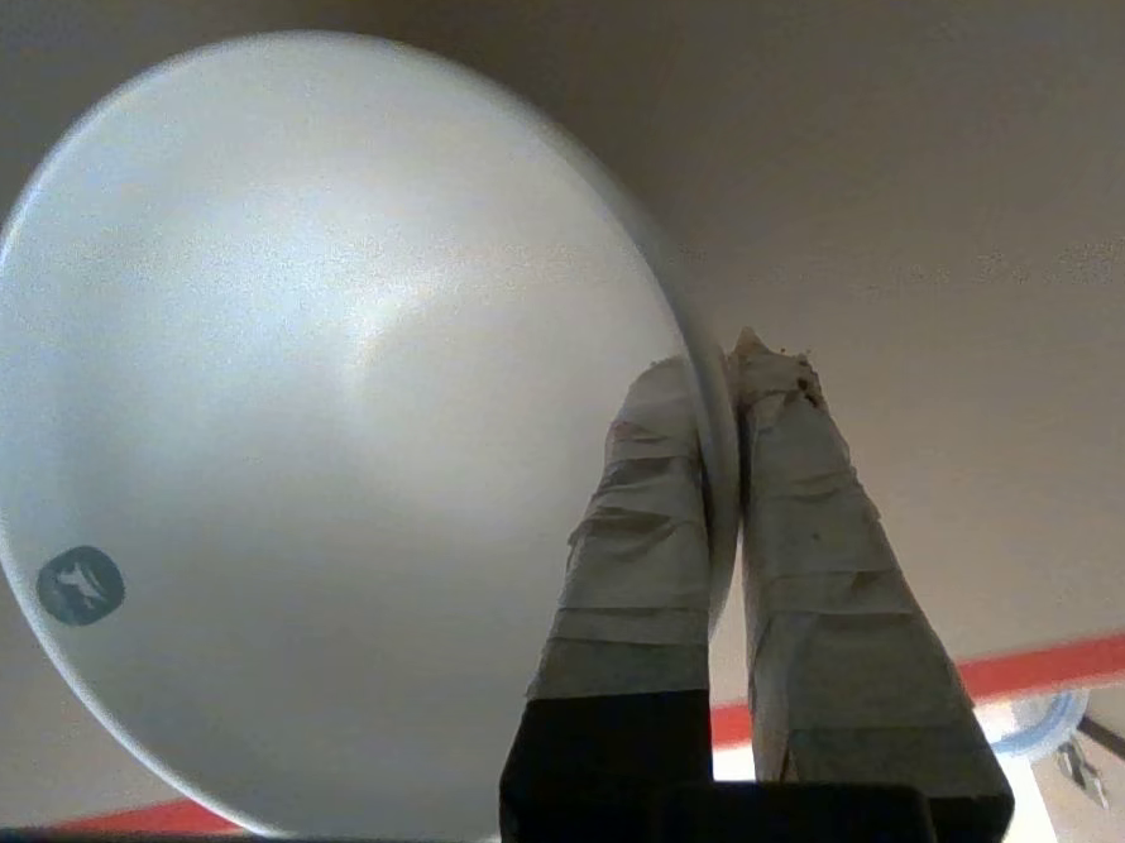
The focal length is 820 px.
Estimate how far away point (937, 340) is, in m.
0.20
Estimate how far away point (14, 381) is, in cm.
12.9
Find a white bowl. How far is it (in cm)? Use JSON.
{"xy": [329, 310], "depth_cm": 15.8}
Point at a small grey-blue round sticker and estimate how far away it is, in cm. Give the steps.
Pixel: (76, 584)
Opposite edges: (63, 554), (96, 621)
Span in pixels = √((96 − 63)² + (621 − 554)²) = 75 px
True span ≈ 1.2 cm
Distance = focal length × true span / span in pixels = 820 × 1.2 / 75 = 13.1 cm
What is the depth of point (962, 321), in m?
0.20
